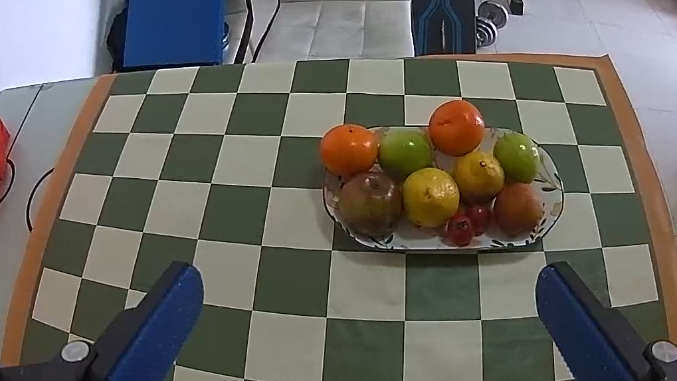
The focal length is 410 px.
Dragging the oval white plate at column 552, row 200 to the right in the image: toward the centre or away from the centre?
away from the centre

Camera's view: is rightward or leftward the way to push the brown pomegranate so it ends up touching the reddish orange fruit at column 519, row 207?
rightward

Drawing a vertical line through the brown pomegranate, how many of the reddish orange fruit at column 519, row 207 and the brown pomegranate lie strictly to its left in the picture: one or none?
none

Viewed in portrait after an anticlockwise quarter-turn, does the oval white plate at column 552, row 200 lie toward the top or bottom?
top

